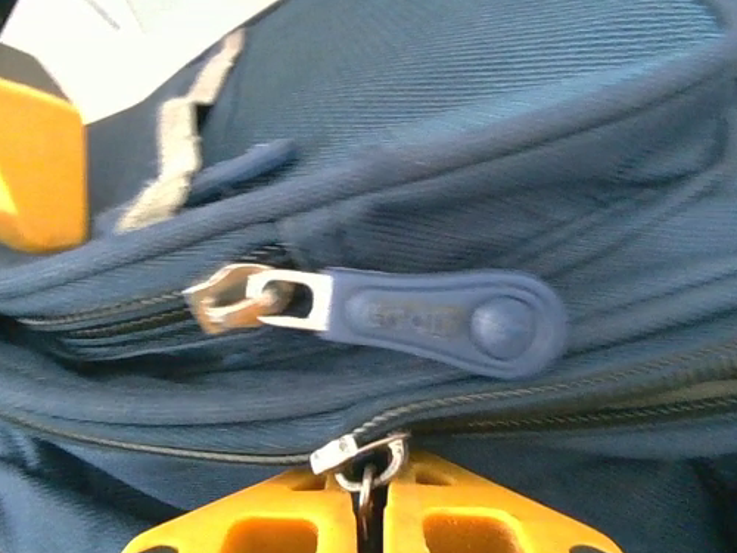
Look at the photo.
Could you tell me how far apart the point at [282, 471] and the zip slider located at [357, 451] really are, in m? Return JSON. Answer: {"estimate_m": 0.014}
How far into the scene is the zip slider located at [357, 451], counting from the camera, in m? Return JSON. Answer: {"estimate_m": 0.079}
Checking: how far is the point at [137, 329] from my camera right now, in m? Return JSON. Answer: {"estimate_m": 0.090}
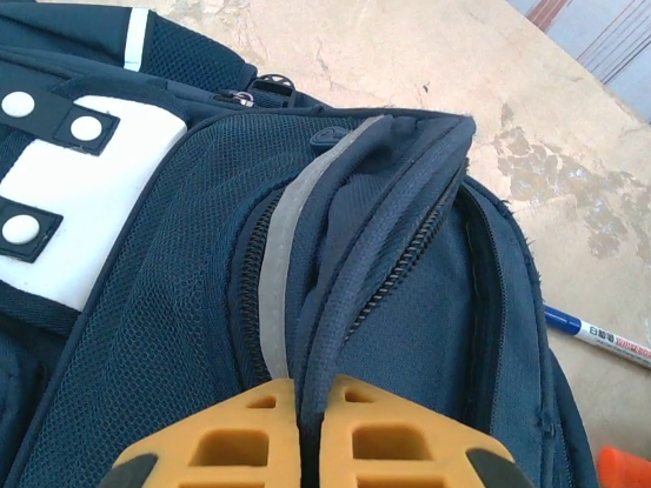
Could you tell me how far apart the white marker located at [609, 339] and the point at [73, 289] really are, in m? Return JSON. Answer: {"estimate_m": 0.362}
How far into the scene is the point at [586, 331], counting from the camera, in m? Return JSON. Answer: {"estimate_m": 0.347}
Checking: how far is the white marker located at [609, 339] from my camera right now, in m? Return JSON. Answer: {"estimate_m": 0.353}
